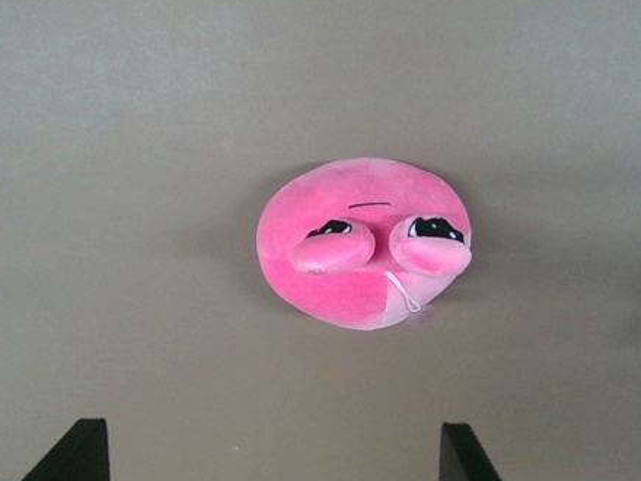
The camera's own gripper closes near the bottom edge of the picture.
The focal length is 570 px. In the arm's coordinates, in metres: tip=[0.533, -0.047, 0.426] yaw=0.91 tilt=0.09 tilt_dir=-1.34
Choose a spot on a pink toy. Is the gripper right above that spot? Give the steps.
Pink toy: pixel (362, 238)
Spot straight below the gripper: (314, 277)
Error right in the image: about 0.033 m
Error up in the image: about 0.029 m
Image right, in the arm's axes = (cos(yaw), sin(yaw)) = (cos(0.91), sin(0.91)) = (0.614, 0.790)
Image up, in the arm's axes = (-sin(yaw), cos(yaw)) = (-0.790, 0.614)
Move = error right * image right + error up * image up = 0.033 * (0.614, 0.790) + 0.029 * (-0.790, 0.614) = (-0.003, 0.044) m
Goal = tip + move = (0.533, -0.047) + (-0.003, 0.044) = (0.530, -0.003) m
Distance to move = sqrt((-0.003)^2 + 0.044^2) = 0.044 m
Lined up (within 0.02 m)? 0.044 >= 0.02, so no
